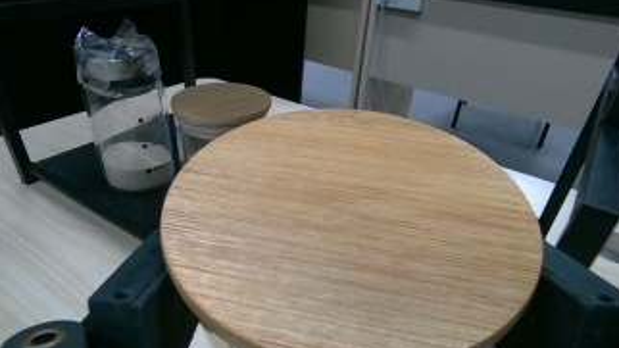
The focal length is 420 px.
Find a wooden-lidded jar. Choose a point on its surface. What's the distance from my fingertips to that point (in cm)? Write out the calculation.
Where the fingertips would meet: pixel (332, 243), depth: about 11.2 cm
Wooden-lidded jar: pixel (350, 241), depth: about 6.1 cm
Ahead = object depth - fingertip depth = 6.1 - 11.2 = -5.1 cm
Right of the fingertips: about -0.1 cm
Down from the fingertips: about -0.3 cm
Distance = sqrt(ahead^2 + right^2 + down^2) = sqrt((-5.1)^2 + (-0.1)^2 + (-0.3)^2) = 5.1 cm
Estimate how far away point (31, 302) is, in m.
0.255
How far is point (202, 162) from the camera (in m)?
0.074
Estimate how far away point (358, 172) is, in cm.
7.3
